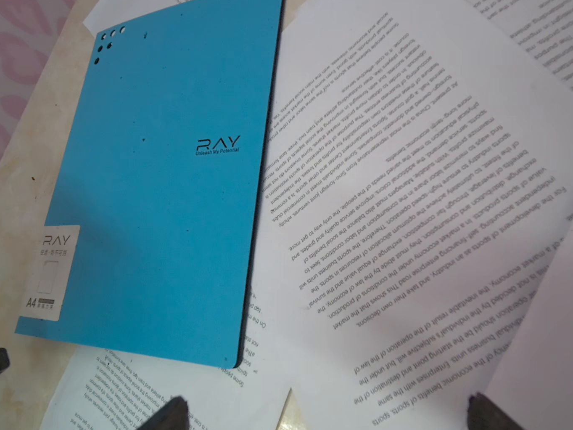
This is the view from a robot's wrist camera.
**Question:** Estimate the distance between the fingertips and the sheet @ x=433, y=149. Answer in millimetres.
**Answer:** about 145mm

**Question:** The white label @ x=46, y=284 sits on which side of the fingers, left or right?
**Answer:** left

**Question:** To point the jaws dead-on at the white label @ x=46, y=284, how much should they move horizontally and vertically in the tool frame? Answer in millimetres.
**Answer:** left: 262mm, then down: 60mm

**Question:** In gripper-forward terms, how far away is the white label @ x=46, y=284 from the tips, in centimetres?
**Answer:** about 16.7cm

